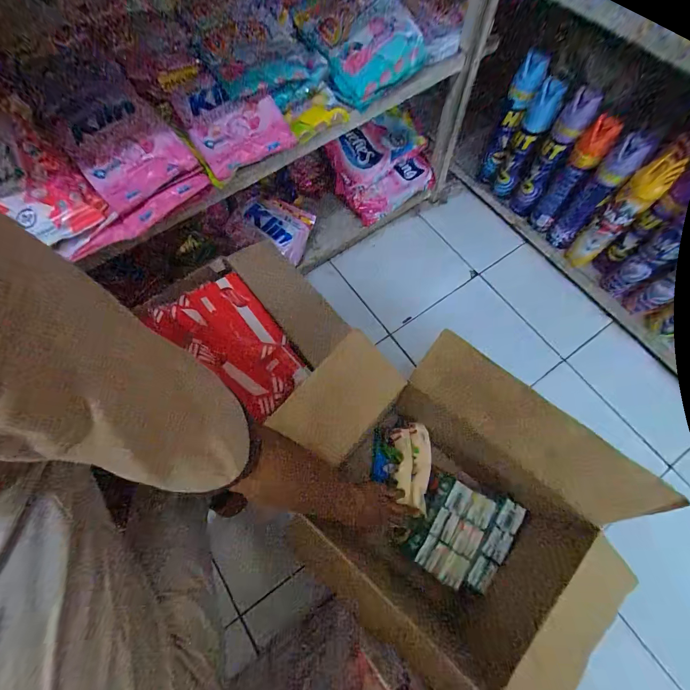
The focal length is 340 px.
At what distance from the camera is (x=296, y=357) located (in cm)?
61.1

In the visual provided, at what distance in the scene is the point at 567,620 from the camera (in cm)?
49.2

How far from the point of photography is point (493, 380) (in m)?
0.448

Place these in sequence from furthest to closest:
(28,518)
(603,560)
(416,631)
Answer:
1. (603,560)
2. (416,631)
3. (28,518)

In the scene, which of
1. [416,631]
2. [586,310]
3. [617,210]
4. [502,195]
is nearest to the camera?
[416,631]

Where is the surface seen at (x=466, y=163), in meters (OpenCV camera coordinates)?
(0.357, -0.533, 1.003)

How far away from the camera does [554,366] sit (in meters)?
0.871

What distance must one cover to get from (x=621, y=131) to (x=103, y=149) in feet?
3.184

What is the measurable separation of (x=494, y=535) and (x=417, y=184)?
2.985 feet

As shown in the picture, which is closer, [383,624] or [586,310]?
[383,624]

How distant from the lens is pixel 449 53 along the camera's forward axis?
73.4 centimetres

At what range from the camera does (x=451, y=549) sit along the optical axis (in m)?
0.624

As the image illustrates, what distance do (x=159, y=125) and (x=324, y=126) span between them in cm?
28.4

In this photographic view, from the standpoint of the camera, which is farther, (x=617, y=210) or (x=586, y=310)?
(x=586, y=310)

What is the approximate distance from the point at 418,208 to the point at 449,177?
13.1 cm

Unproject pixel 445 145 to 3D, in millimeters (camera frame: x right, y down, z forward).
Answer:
(284, -567, 970)

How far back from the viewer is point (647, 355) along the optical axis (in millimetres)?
886

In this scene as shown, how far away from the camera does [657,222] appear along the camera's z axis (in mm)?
750

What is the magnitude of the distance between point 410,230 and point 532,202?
1.118 feet

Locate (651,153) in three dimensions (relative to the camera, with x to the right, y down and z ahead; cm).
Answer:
(61.2, -38.3, 68.1)

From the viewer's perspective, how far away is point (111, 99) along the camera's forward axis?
1.855ft

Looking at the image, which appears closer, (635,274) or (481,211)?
(635,274)

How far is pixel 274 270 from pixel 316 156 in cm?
40.1
